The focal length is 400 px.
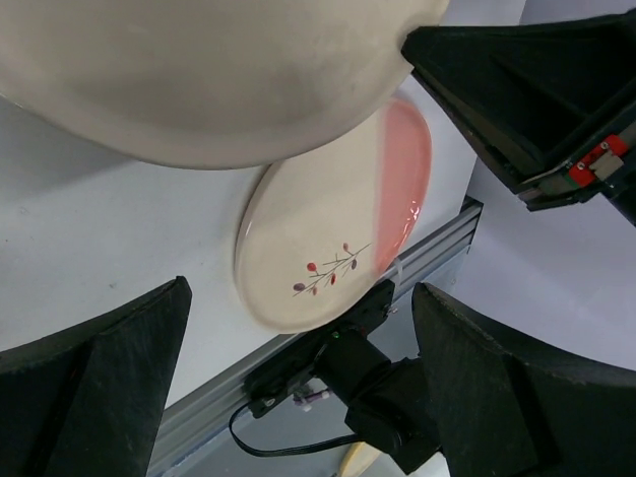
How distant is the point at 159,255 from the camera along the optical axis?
0.226 metres

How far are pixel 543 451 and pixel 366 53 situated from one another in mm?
157

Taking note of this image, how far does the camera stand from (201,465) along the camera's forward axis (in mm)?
377

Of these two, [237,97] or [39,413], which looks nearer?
[39,413]

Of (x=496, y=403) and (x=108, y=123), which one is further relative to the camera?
(x=108, y=123)

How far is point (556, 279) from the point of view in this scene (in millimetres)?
518

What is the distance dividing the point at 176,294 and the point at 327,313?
257 millimetres

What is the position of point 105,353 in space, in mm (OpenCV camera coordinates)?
(-49, 26, 90)

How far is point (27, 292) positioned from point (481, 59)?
230 mm

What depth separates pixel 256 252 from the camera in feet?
0.897

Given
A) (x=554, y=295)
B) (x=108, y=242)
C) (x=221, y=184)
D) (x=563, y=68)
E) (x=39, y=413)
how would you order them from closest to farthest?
(x=39, y=413)
(x=563, y=68)
(x=108, y=242)
(x=221, y=184)
(x=554, y=295)

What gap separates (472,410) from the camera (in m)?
0.091

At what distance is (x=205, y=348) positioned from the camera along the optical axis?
298 mm

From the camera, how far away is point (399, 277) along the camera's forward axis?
1.555 feet

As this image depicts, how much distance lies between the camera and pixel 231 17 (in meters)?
0.142

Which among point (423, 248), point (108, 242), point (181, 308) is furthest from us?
point (423, 248)

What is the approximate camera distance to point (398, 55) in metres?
0.175

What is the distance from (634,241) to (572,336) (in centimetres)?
16.7

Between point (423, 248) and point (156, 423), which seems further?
point (423, 248)

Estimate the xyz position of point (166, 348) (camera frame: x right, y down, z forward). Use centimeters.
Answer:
(-4.8, 3.5, 12.6)

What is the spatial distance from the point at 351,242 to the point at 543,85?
210mm

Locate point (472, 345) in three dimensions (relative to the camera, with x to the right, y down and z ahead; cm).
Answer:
(3.5, 2.4, 9.0)

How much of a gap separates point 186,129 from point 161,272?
0.124 m
